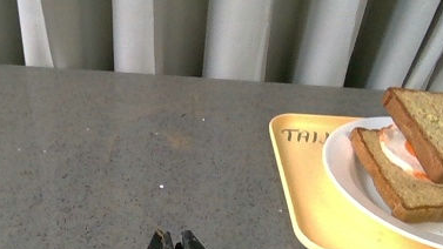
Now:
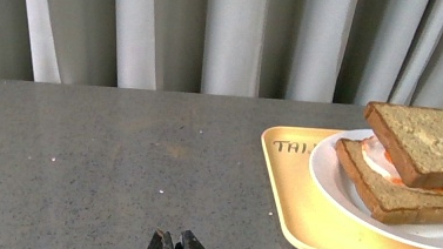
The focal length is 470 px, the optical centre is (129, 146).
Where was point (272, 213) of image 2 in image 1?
[281, 210]
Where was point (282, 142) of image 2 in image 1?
[291, 131]
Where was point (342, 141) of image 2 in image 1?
[358, 130]
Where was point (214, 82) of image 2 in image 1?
[217, 66]
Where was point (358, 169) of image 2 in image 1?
[376, 162]
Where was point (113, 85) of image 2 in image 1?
[109, 68]
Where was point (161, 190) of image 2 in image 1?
[161, 185]
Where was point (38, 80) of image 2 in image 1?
[29, 64]
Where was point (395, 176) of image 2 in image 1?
[418, 170]
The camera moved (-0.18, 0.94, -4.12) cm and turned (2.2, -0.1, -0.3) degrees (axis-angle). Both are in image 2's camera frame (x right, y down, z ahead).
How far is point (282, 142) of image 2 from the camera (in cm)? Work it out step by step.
In image 1: (291, 131)
Lens distortion: small
Without the rotation = (291, 131) rotated by (-2.2, 0.1, 0.3) degrees = (292, 150)
Disparity in x = 292 - 282 = 10 px
Pixels from centre = 292 - 129 = 163 px
Depth = (focal length * move right - pixels from centre * move ahead) / disparity = (470 * (-0.18) - 163 * (-4.12)) / 10 = (-84.6 - (-671.56)) / 10 = 586.96 / 10 = 58.7 cm
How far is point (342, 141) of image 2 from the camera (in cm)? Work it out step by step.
In image 1: (358, 130)
Lens distortion: small
Without the rotation = (358, 130) rotated by (-2.2, 0.1, 0.3) degrees = (359, 149)
Disparity in x = 359 - 342 = 17 px
Pixels from centre = 359 - 129 = 230 px
Depth = (focal length * move right - pixels from centre * move ahead) / disparity = (470 * (-0.18) - 230 * (-4.12)) / 17 = (-84.6 - (-947.6)) / 17 = 863 / 17 = 50.8 cm
